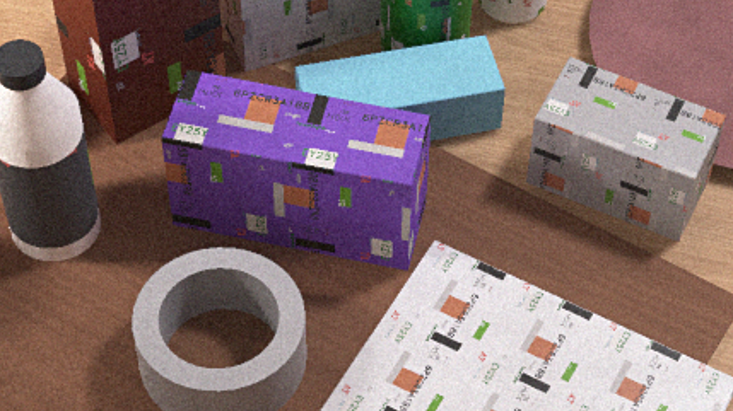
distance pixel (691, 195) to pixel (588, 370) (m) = 0.14
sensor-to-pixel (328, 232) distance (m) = 1.22
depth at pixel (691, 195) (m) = 1.21
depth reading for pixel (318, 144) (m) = 1.18
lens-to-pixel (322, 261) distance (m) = 1.24
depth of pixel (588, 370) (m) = 1.17
